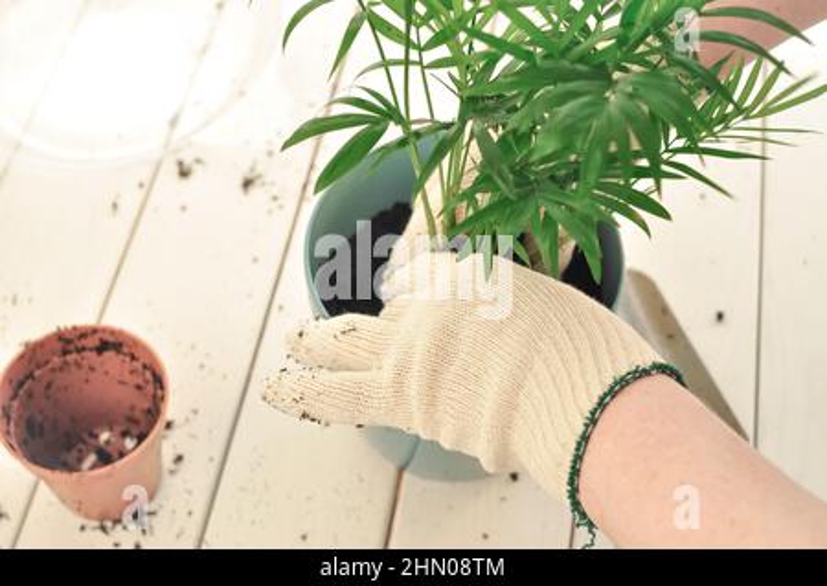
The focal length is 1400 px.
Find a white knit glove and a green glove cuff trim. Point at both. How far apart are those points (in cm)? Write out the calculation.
White knit glove: at (471, 368), depth ≈ 68.4 cm
Green glove cuff trim: at (589, 430), depth ≈ 64.0 cm
Difference across the image ≈ 5.8 cm
Depth difference = 68.4 - 64.0 = 4.4 cm
Straight-line distance = √(difference across the image² + depth difference²) = √(5.8² + 4.4²) = 7.3 cm
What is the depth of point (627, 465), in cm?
62.3
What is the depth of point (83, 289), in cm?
93.9
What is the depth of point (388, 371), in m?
0.695
